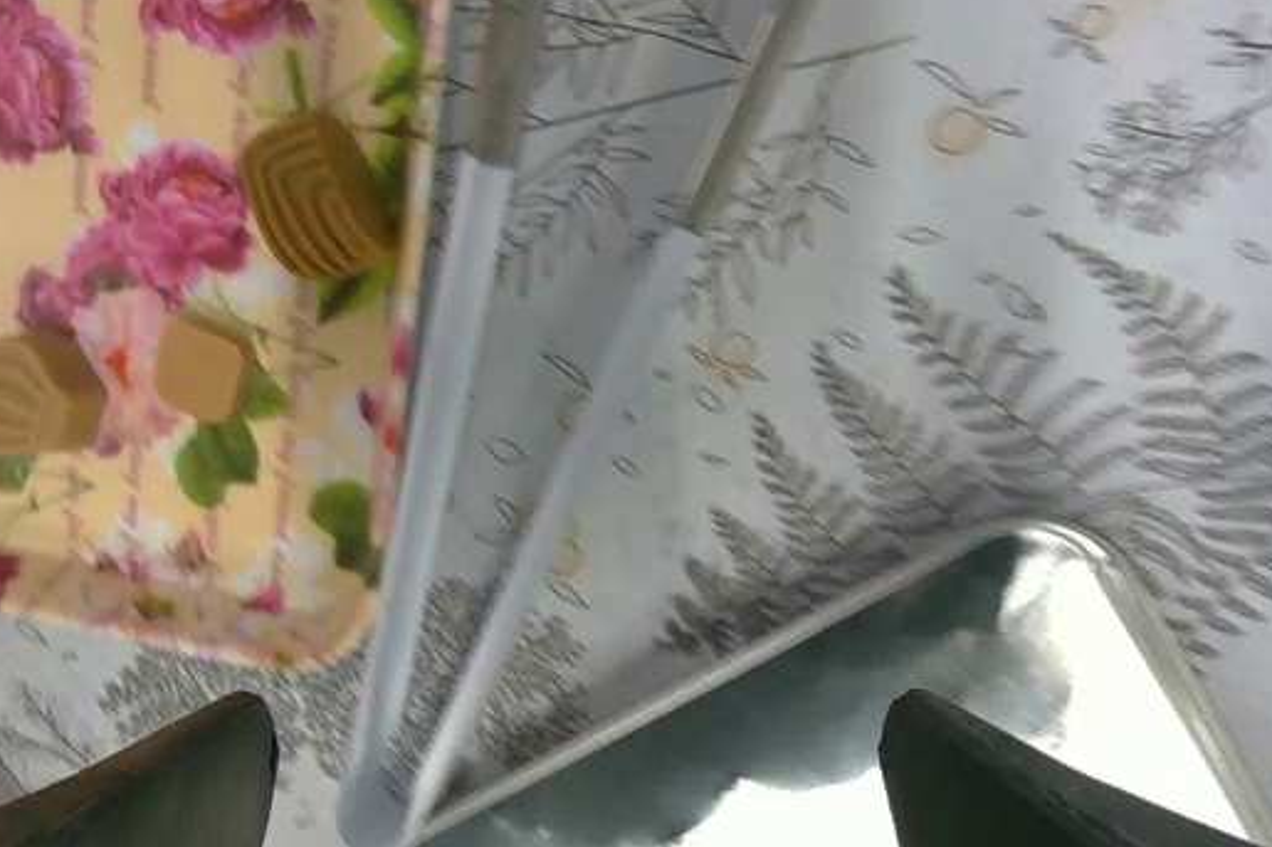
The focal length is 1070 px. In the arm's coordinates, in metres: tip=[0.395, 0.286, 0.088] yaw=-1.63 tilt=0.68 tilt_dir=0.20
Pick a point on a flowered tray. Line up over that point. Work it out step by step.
Flowered tray: at (38, 213)
Spot straight below the gripper: (660, 587)
Offset right in the picture ≈ -0.134 m
Offset up in the picture ≈ 0.079 m
Picture right, in the arm's axes = (cos(yaw), sin(yaw)) = (cos(-1.63), sin(-1.63)) = (-0.059, -0.998)
Picture up, in the arm's axes = (-sin(yaw), cos(yaw)) = (0.998, -0.059)
Move = offset right * picture right + offset up * picture up = -0.134 * (-0.059, -0.998) + 0.079 * (0.998, -0.059) = (0.087, 0.129) m
Goal = tip + move = (0.395, 0.286) + (0.087, 0.129) = (0.482, 0.415) m
Distance to move = sqrt(0.087^2 + 0.129^2) = 0.156 m
Lined up before the move (within 0.02 m)? 0.156 >= 0.02, so no
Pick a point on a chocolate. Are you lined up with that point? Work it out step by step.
Chocolate: at (329, 233)
Spot straight below the gripper: (660, 587)
Offset right in the picture ≈ -0.057 m
Offset up in the picture ≈ 0.071 m
Picture right, in the arm's axes = (cos(yaw), sin(yaw)) = (cos(-1.63), sin(-1.63)) = (-0.059, -0.998)
Picture up, in the arm's axes = (-sin(yaw), cos(yaw)) = (0.998, -0.059)
Move = offset right * picture right + offset up * picture up = -0.057 * (-0.059, -0.998) + 0.071 * (0.998, -0.059) = (0.074, 0.053) m
Goal = tip + move = (0.395, 0.286) + (0.074, 0.053) = (0.469, 0.339) m
Distance to move = sqrt(0.074^2 + 0.053^2) = 0.091 m
Lined up (within 0.02 m)? 0.091 >= 0.02, so no
